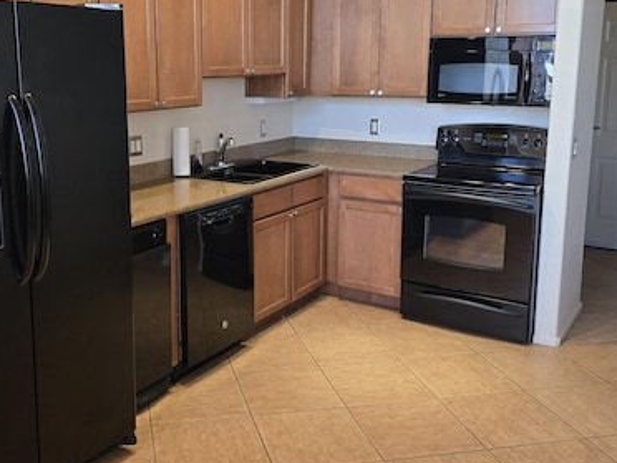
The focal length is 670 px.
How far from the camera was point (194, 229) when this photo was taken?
3188mm

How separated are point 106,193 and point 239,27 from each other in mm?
1792

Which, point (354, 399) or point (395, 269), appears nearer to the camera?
point (354, 399)

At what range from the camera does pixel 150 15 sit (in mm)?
3172

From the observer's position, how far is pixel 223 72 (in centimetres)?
376

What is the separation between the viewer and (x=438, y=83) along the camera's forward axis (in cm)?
429

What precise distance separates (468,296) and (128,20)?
2.42m

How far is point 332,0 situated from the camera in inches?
179

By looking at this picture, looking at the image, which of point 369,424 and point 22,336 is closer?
point 22,336

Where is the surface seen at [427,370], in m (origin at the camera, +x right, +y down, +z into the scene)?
(0.60, 0.71, 3.60)

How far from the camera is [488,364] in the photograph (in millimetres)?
3693

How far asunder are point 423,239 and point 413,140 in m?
0.99

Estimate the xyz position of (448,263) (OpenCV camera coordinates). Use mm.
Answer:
(808, 176, 4014)

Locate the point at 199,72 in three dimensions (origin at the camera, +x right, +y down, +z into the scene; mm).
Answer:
(-588, -861, 3548)

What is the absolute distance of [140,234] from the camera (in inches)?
112

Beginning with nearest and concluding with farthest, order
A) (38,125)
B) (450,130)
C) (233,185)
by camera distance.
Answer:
1. (38,125)
2. (233,185)
3. (450,130)

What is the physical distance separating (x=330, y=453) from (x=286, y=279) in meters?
1.42

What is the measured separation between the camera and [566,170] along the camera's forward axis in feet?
12.1

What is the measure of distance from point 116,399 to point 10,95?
1.27 meters

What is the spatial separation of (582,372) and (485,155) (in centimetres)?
140

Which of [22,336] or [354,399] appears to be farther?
[354,399]

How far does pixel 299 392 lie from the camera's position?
3319 mm

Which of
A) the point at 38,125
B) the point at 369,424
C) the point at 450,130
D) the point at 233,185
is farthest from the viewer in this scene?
the point at 450,130
